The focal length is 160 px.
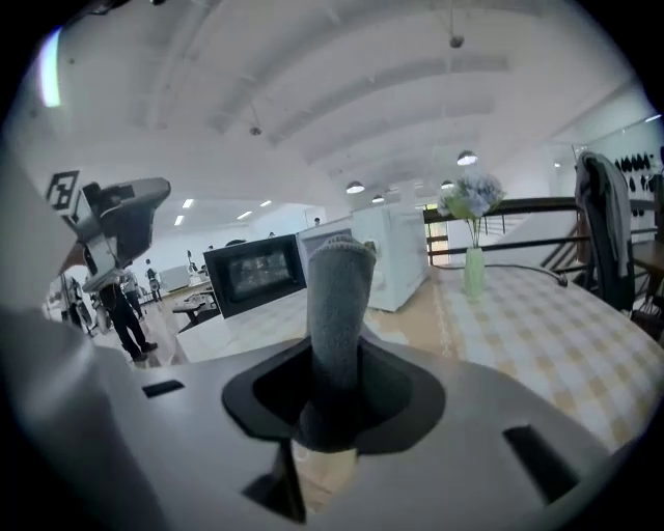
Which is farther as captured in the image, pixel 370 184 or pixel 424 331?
pixel 370 184

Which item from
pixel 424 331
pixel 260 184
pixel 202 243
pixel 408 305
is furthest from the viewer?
pixel 202 243

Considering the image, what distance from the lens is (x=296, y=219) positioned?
6.790 m

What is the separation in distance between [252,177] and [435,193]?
6544mm

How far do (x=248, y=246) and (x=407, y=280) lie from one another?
542 mm

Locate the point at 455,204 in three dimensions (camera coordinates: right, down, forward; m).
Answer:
(0.272, -0.124, 0.284)

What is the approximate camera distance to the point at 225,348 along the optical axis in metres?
0.314

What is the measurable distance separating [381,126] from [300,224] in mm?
4829

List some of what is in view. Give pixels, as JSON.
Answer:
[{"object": "cloth", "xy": [337, 300]}]

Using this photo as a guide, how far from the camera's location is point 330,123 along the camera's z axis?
3121mm

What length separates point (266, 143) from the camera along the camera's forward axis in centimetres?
341.4

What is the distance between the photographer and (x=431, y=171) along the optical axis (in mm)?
5175

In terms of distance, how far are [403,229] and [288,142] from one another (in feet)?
15.494

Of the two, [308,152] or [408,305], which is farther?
[308,152]

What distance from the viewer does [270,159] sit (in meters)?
3.817

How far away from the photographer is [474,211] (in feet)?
0.844

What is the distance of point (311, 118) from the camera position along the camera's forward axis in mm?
2782

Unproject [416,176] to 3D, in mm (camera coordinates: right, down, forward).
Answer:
(3375, -3408, 5464)
